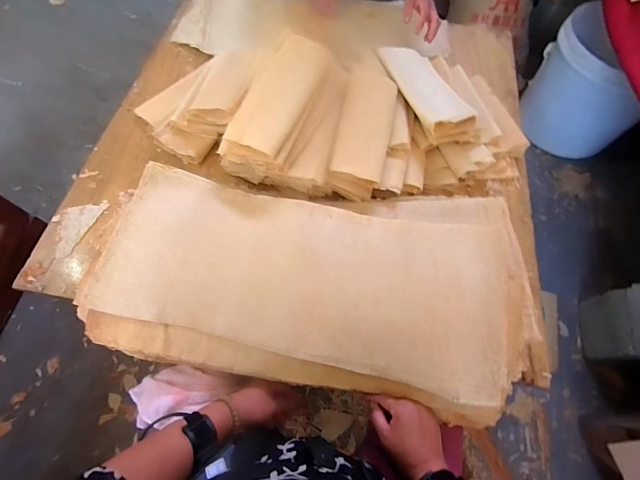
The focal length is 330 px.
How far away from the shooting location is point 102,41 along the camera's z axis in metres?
1.71

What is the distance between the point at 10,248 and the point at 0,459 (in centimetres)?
59.5

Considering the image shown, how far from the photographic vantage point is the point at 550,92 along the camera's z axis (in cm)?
136.6

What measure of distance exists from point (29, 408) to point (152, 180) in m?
0.88

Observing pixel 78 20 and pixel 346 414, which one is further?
pixel 78 20

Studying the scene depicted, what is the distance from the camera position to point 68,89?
150.4cm

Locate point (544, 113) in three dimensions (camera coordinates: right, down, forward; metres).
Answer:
(0.952, -0.537, 1.419)

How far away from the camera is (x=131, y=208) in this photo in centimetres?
59.3

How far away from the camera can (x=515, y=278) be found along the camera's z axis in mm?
573

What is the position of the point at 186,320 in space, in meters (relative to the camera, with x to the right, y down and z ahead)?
(-0.213, 0.128, 0.533)

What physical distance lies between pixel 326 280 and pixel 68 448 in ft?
3.06

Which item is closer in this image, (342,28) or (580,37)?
(342,28)

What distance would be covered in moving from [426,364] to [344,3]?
3.359 feet

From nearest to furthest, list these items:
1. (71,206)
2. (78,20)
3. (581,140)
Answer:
1. (71,206)
2. (581,140)
3. (78,20)

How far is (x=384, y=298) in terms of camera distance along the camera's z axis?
1.820 ft

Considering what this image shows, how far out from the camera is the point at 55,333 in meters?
1.07

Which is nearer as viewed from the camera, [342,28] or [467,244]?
[467,244]

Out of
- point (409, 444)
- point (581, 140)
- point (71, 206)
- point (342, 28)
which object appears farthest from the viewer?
point (581, 140)

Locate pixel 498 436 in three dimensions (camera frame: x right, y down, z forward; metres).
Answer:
(0.524, 0.577, 0.980)

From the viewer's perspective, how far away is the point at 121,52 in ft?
5.52

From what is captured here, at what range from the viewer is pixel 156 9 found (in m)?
1.78

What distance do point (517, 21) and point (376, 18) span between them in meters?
1.00

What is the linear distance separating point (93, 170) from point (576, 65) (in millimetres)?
1623
